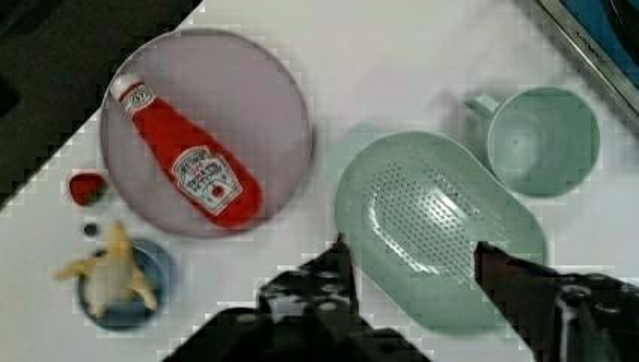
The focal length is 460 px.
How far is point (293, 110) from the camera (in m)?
0.577
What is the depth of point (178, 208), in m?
0.570
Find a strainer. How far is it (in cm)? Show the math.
Position in the image: (437, 227)
Edges: (382, 290), (494, 178)
Span in the image = √((494 - 382)² + (290 - 178)²) = 158 px
Real span ≈ 18.2 cm
Distance from the camera = focal length × real span / span in the image = 460 × 18.2 / 158 = 53.0 cm
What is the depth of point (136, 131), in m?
0.569
